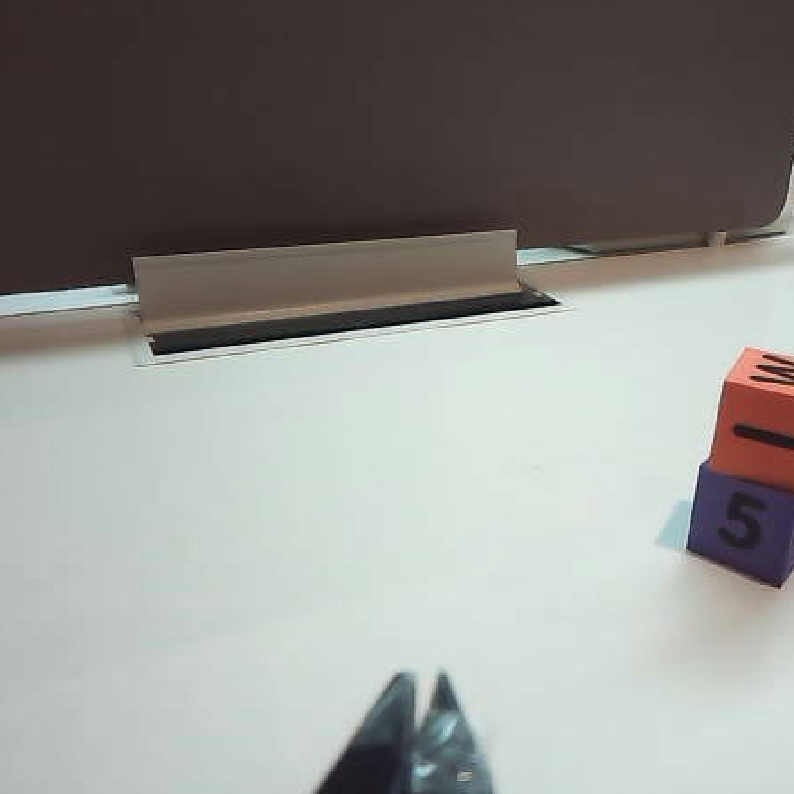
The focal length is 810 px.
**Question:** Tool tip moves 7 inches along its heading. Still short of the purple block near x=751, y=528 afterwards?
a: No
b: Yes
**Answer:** b

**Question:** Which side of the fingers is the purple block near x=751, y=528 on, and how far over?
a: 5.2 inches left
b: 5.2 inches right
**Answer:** b

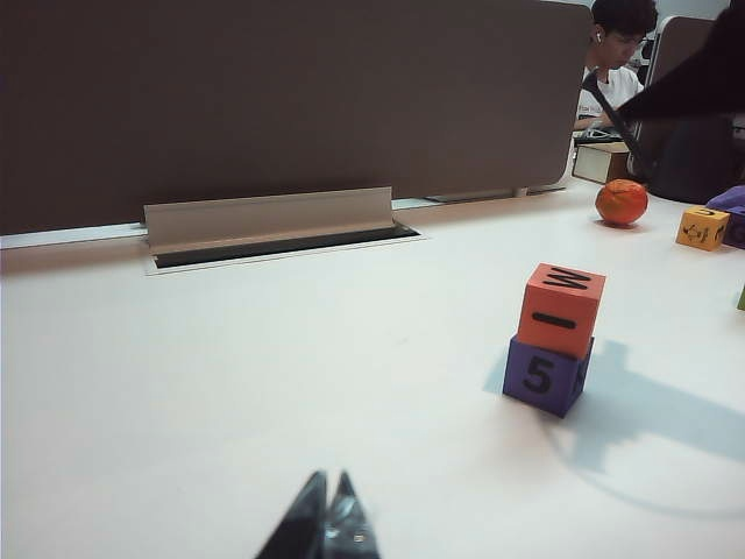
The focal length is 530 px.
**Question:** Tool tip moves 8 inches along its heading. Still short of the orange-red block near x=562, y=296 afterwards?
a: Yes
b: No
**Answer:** a

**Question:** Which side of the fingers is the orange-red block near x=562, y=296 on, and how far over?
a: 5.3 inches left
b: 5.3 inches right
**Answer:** b

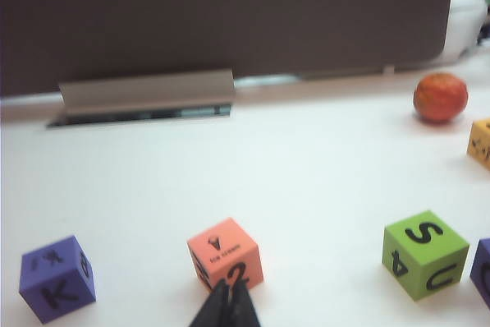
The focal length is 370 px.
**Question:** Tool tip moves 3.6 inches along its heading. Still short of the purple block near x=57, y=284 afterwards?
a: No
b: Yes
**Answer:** b

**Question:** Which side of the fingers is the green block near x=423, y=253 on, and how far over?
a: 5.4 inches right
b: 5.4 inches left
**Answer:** a

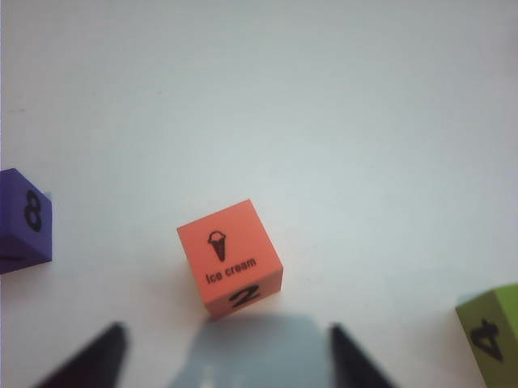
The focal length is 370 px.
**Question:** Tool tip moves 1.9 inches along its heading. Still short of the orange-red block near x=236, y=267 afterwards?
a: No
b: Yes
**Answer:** b

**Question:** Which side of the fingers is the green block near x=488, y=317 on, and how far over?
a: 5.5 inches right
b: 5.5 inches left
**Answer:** a

